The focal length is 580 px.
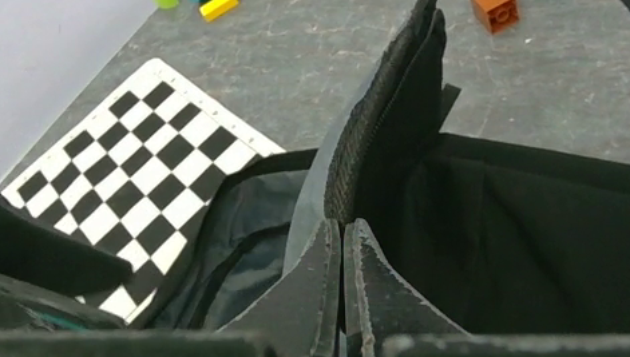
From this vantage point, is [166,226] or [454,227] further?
[166,226]

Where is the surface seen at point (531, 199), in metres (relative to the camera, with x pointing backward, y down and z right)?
(-0.412, 0.016, 0.158)

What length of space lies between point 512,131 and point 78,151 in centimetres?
52.2

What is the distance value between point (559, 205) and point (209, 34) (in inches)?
20.72

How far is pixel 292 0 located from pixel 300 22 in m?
0.052

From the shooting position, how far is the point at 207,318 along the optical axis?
1.451 ft

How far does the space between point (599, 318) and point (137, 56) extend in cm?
66.8

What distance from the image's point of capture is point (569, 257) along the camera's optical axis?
38.5 cm

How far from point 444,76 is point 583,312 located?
27.2cm

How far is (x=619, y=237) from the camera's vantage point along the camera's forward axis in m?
0.377

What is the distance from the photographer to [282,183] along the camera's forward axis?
419 millimetres

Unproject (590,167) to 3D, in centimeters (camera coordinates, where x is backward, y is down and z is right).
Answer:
(-40.9, -0.8, 20.1)

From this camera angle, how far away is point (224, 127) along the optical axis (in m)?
0.647

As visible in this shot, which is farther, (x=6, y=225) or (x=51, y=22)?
(x=51, y=22)

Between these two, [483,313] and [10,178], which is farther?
[10,178]

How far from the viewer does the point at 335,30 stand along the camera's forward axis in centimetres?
66.8

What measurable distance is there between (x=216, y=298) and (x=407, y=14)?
37.8 centimetres

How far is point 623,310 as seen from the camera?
1.168ft

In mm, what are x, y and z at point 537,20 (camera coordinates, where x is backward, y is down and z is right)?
(-551, -155, 219)

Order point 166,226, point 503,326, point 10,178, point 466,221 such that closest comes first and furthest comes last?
1. point 503,326
2. point 466,221
3. point 166,226
4. point 10,178

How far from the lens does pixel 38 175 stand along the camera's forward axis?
735 mm

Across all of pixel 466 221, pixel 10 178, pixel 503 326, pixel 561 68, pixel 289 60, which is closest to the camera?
pixel 503 326

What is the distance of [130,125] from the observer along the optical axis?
0.719 m
